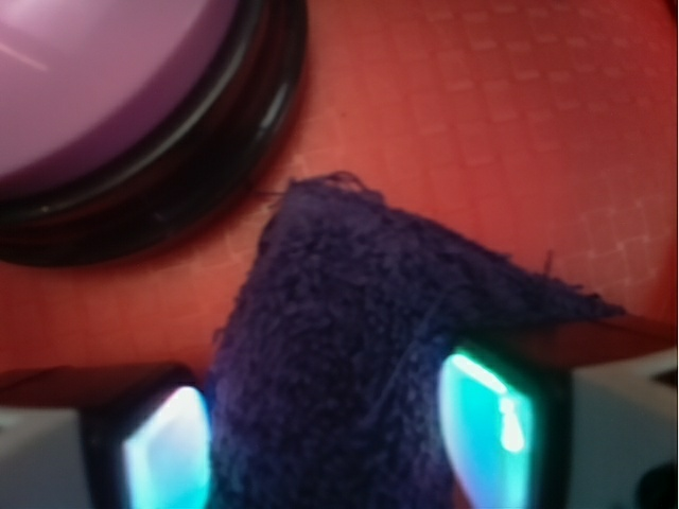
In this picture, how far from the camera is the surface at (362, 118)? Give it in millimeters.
80

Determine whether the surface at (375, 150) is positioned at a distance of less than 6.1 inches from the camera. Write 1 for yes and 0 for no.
1

